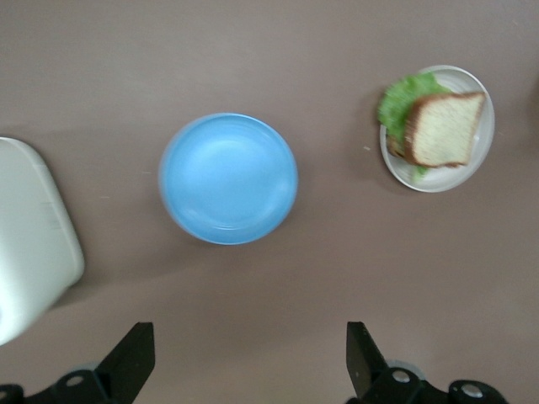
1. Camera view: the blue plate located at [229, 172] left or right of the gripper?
left
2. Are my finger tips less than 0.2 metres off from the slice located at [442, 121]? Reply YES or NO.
NO
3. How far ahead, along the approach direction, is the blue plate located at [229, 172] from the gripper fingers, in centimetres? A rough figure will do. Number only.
35
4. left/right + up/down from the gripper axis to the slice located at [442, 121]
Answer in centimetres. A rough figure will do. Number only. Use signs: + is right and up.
(26, 16)
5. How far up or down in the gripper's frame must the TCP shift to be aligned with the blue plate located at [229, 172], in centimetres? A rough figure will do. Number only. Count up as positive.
8
